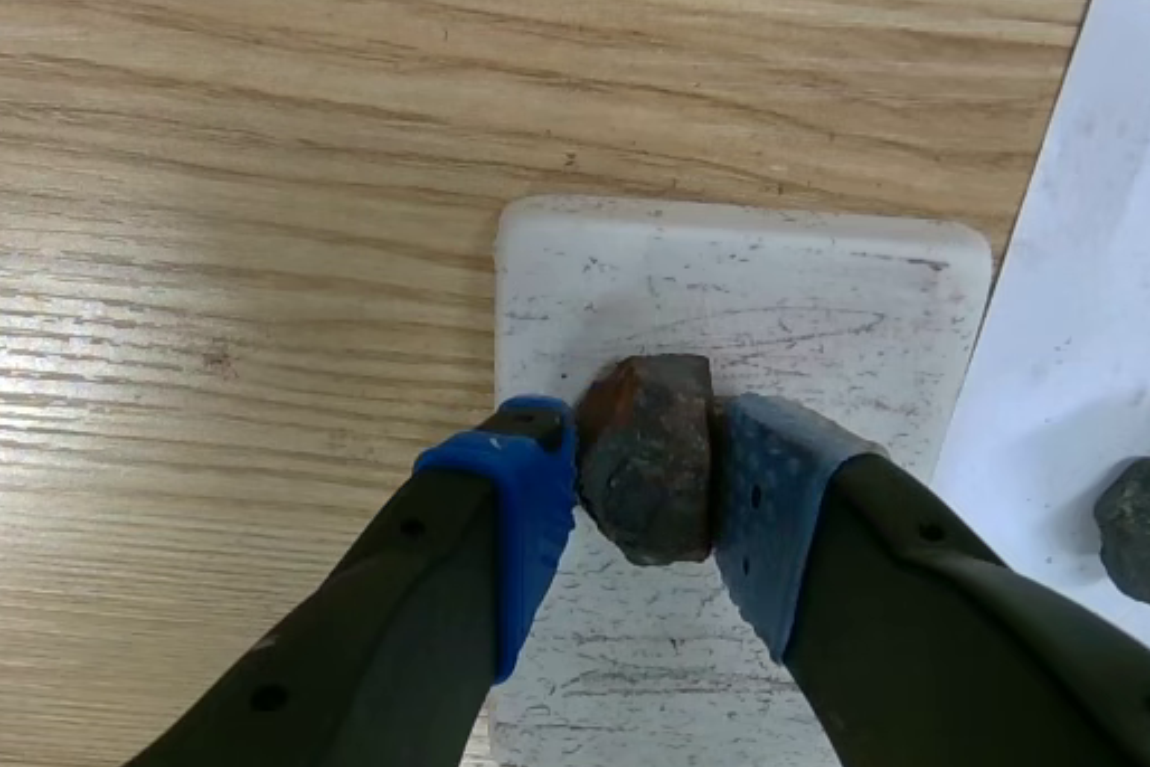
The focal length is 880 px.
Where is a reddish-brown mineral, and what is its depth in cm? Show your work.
Position in the image: (649, 459)
Edge pixels: (578, 459), (712, 459)
Span in the image = 712 - 578 = 134 px
True span: about 2.0 cm
Distance = focal length * true span / span in the image = 880 * 2.0 / 134 = 13.1 cm
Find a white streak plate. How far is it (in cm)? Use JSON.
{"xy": [656, 667], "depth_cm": 13.9}
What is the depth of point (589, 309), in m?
0.111
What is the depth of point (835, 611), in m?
0.110
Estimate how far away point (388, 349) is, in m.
0.125
